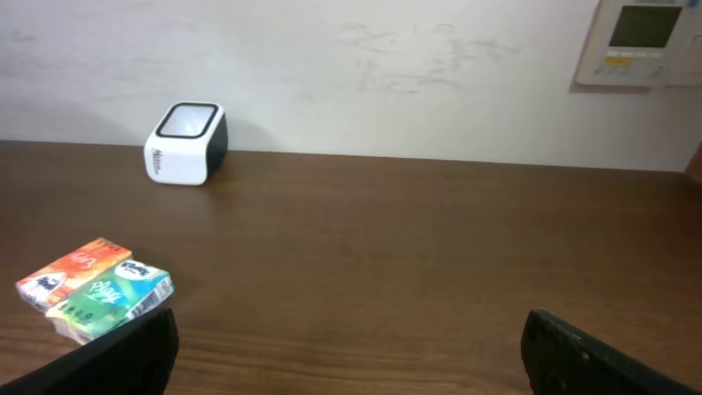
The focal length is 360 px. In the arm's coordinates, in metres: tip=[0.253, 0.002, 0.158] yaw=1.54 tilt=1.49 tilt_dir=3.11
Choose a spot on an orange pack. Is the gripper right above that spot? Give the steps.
Orange pack: pixel (49, 284)
Going straight down, the gripper lands: below the image
Error right in the image ≈ -0.246 m
Error up in the image ≈ 0.156 m
Image right, in the arm's axes = (cos(yaw), sin(yaw)) = (cos(1.54), sin(1.54)) = (0.031, 1.000)
Image up, in the arm's axes = (-sin(yaw), cos(yaw)) = (-1.000, 0.031)
Move = error right · image right + error up · image up = -0.246 · (0.031, 1.000) + 0.156 · (-1.000, 0.031) = (-0.164, -0.241) m
Goal = tip + move = (0.253, 0.002) + (-0.164, -0.241) = (0.089, -0.239) m
Distance to move = √((-0.164)² + (-0.241)²) = 0.292 m
Lined up (within 0.02 m)? 0.292 ≥ 0.02, so no
